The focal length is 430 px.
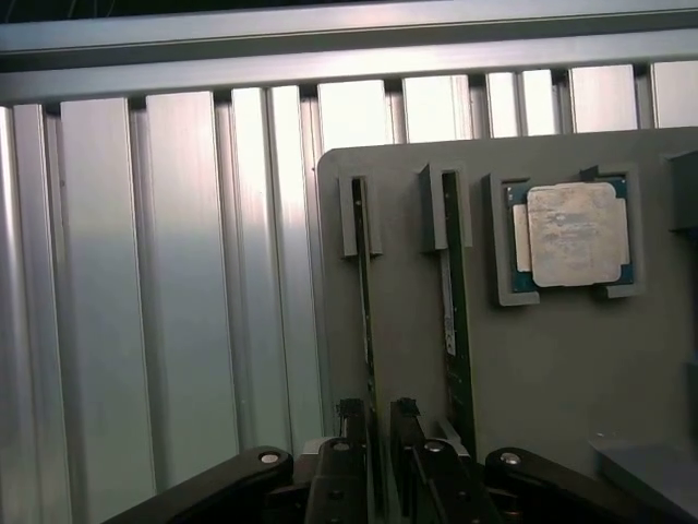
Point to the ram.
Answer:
[368, 328]

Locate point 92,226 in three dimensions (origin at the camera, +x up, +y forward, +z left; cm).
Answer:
(1.9, 19.9, 11.9)

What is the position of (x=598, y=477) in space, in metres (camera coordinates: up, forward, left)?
(-0.095, 0.193, -0.114)

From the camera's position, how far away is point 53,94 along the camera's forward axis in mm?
198

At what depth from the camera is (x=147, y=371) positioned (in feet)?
0.650

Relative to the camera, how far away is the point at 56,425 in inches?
7.75

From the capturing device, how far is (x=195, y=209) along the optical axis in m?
0.200

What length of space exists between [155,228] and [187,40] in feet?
0.291

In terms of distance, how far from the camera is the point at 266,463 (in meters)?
0.092

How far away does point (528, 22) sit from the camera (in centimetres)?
20.2

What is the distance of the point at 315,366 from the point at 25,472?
0.469ft

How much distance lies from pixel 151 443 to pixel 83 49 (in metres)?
0.185

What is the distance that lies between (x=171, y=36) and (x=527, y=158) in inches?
6.81

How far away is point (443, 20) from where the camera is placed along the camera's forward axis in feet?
0.660

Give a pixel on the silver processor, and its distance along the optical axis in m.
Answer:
[572,236], 0.180 m

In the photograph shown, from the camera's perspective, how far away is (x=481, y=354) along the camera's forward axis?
0.192 m
